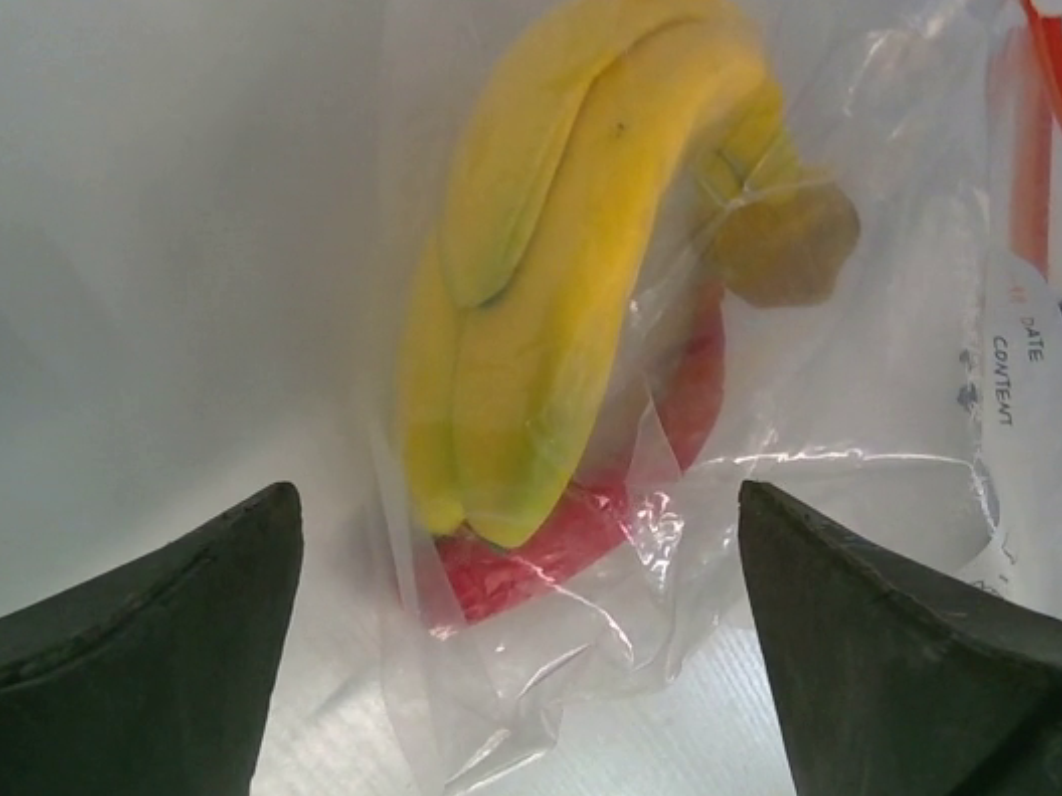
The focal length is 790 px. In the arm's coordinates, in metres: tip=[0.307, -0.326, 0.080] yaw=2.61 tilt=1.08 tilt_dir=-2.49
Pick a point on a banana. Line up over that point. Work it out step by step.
Banana: at (509, 151)
Going straight down, the gripper lands at: (426, 498)
Error right in the image ≈ 0.003 m
Error up in the image ≈ 0.072 m
Image right, in the arm's axes = (cos(yaw), sin(yaw)) = (cos(2.61), sin(2.61)) = (-0.862, 0.507)
Image up, in the arm's axes = (-sin(yaw), cos(yaw)) = (-0.507, -0.862)
Move = error right × image right + error up × image up = 0.003 × (-0.862, 0.507) + 0.072 × (-0.507, -0.862) = (-0.039, -0.061) m
Target = tip + move = (0.307, -0.326) + (-0.039, -0.061) = (0.268, -0.387) m
Length of the move = √((-0.039)² + (-0.061)²) = 0.072 m
Already lined up (within 0.02 m)? 0.072 ≥ 0.02, so no
